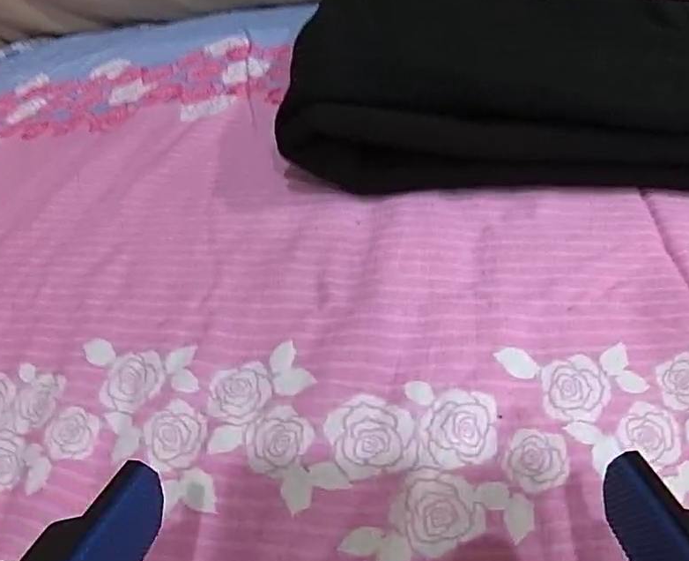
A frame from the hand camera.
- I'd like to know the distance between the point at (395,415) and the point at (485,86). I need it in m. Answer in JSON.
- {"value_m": 0.135}
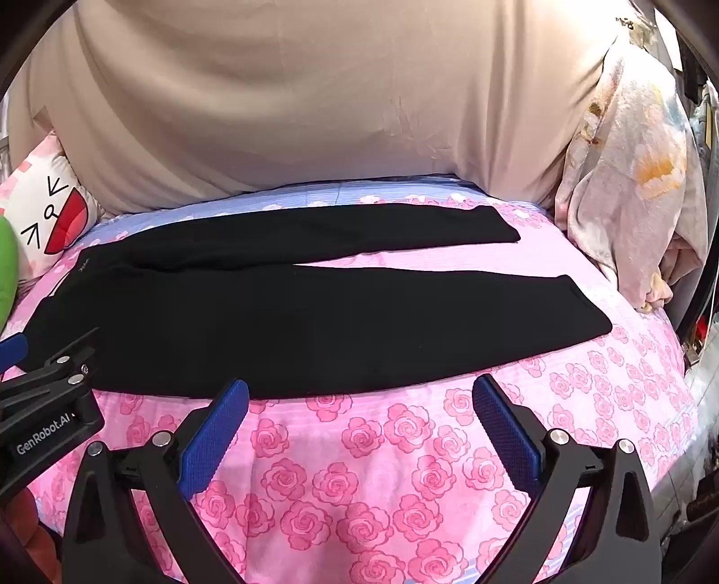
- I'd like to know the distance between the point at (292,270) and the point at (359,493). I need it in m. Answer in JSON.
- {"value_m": 0.251}
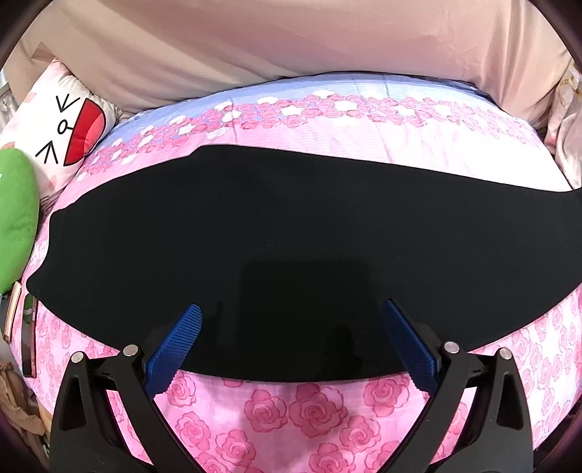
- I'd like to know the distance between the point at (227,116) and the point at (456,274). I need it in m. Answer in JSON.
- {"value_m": 0.395}
